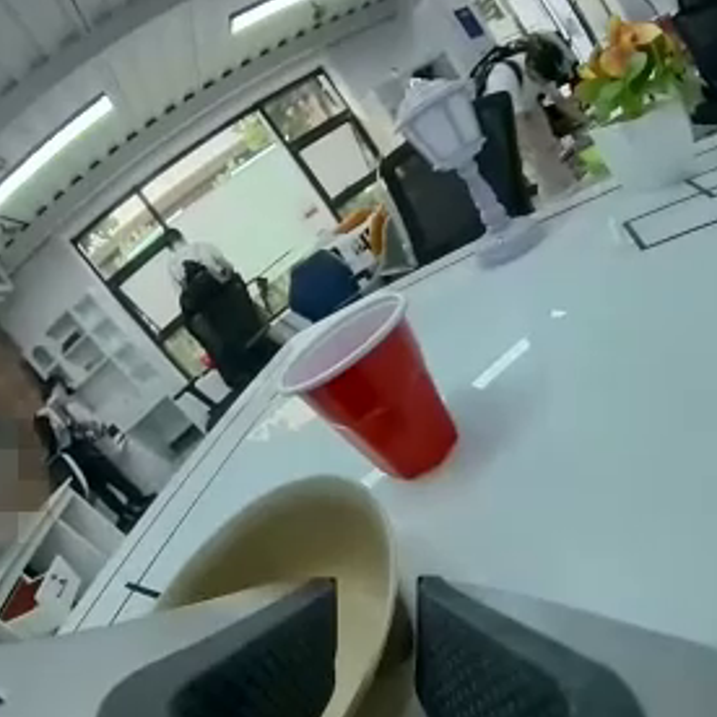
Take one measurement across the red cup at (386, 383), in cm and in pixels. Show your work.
Actual span ≈ 5.3 cm
Edge pixels: (345, 436), (418, 344)
Apparent span = √((418 − 345)² + (436 − 344)²) = 117 px
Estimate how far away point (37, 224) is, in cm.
300.9
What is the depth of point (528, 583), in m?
0.120
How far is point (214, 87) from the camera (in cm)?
322.5
